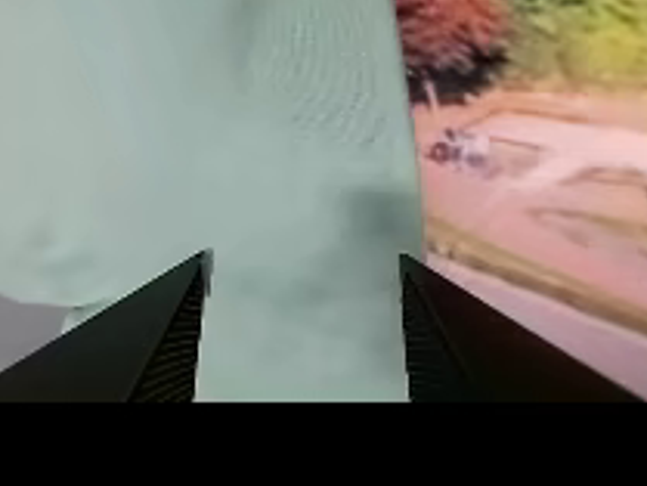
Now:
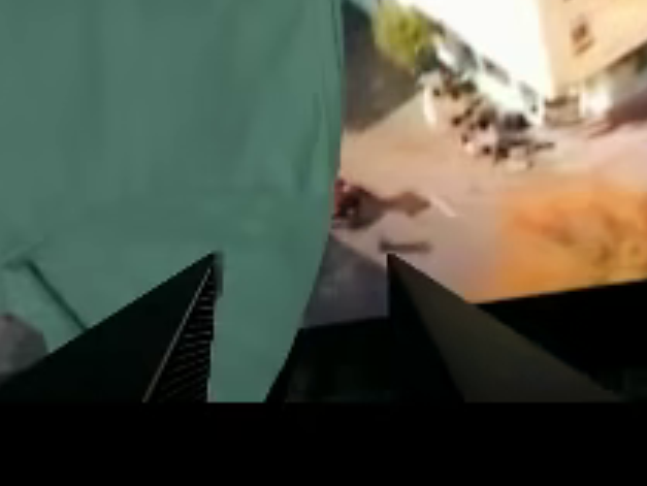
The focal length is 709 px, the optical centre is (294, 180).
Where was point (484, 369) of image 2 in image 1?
on the gripper
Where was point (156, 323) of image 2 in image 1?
on the gripper
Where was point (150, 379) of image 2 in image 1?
on the gripper
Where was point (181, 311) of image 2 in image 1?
on the gripper
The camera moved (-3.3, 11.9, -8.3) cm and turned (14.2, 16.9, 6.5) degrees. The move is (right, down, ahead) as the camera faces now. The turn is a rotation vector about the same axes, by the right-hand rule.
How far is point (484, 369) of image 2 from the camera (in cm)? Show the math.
Same point in image 1: it moves with the camera, so can't triangulate
Depth ≈ 11.0 cm
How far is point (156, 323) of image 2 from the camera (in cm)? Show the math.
Same point in image 1: it moves with the camera, so can't triangulate
Depth ≈ 12.4 cm
